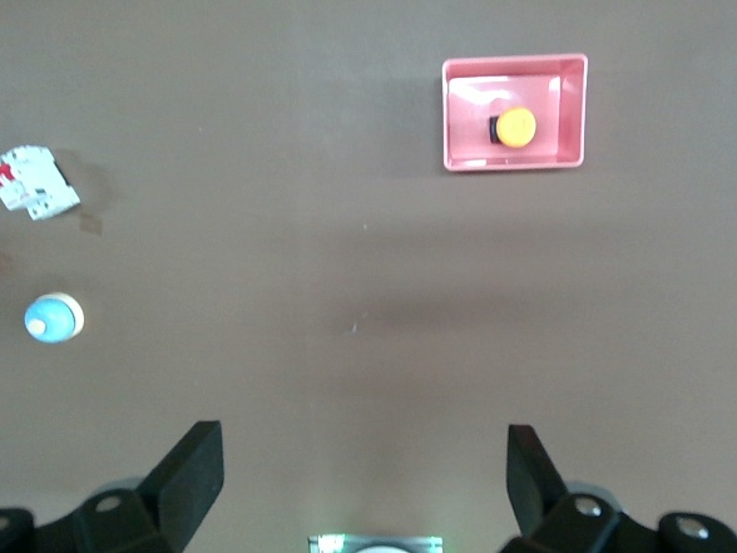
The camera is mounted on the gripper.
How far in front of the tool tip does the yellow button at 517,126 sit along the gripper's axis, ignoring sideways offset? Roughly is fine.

341 millimeters

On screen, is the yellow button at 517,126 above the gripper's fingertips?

yes

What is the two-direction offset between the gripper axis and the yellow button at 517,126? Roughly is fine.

129 millimeters right, 156 millimeters up

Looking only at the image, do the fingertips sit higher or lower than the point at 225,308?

lower

